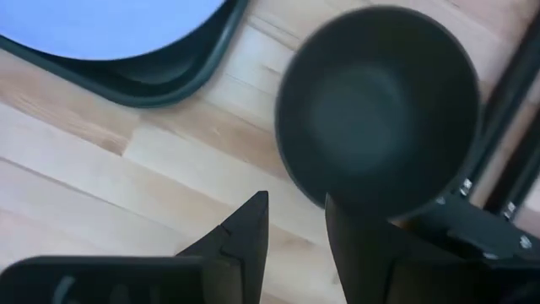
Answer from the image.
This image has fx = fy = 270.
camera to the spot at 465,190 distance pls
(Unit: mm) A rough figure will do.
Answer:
265 mm
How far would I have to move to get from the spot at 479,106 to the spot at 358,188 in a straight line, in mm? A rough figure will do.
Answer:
107 mm
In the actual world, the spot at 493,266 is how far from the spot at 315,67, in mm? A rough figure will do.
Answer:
203 mm
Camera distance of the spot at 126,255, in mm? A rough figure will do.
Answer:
259 mm
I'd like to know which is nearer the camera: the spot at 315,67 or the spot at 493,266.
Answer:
The spot at 493,266
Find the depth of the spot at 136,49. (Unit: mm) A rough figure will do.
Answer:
210 mm
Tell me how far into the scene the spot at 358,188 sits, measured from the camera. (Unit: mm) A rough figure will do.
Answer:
232 mm
